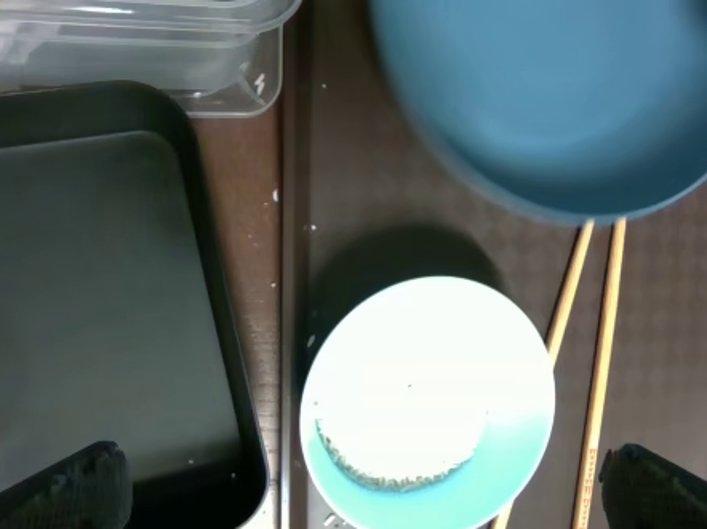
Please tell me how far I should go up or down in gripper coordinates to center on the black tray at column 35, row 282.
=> down 0.024 metres
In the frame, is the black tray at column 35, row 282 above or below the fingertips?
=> above
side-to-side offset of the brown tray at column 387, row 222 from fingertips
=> right 0.012 metres
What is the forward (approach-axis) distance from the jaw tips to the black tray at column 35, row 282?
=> around 0.132 metres
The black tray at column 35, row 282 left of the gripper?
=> yes
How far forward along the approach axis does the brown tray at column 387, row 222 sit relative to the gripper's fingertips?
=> around 0.183 metres
